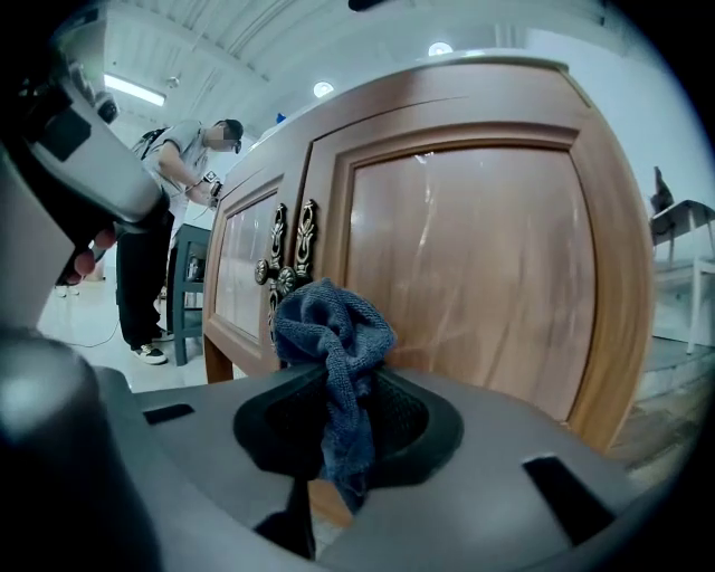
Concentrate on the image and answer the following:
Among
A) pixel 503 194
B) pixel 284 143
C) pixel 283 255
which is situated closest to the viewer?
pixel 503 194

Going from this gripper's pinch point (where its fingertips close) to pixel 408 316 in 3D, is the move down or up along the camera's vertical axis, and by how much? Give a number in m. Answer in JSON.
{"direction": "up", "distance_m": 0.031}

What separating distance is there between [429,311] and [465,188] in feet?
0.268

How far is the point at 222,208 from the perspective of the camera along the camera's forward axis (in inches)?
10.47

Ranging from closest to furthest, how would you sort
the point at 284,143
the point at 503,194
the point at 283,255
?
the point at 503,194 < the point at 283,255 < the point at 284,143

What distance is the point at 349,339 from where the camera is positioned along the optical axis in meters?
0.096

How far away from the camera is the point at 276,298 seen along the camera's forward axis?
141 millimetres

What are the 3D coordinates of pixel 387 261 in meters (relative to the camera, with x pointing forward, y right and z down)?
(0.111, 0.020, -0.013)

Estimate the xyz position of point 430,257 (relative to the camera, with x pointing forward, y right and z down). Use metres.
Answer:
(0.098, 0.045, -0.015)

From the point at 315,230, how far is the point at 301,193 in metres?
0.049

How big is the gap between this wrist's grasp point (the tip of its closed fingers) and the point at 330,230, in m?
0.096

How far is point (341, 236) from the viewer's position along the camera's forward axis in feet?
0.411

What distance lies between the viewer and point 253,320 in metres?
0.178

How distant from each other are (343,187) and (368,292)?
88mm

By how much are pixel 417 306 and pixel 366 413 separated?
0.239 feet

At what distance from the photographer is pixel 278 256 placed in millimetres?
146

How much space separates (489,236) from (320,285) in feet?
0.354

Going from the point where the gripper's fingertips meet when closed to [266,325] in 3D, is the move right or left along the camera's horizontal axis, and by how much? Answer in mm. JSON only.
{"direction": "left", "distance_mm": 82}

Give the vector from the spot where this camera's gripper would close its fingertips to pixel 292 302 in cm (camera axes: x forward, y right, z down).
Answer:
(0.2, -3.6, -3.9)

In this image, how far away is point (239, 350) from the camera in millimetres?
182

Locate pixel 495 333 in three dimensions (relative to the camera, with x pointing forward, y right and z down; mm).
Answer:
(76, 78, 29)

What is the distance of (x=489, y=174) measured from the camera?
0.080 metres

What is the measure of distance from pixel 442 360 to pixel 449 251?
0.214ft

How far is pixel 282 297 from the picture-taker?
13.6 cm

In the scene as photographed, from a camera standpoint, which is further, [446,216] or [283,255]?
[283,255]

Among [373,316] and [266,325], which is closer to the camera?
[373,316]
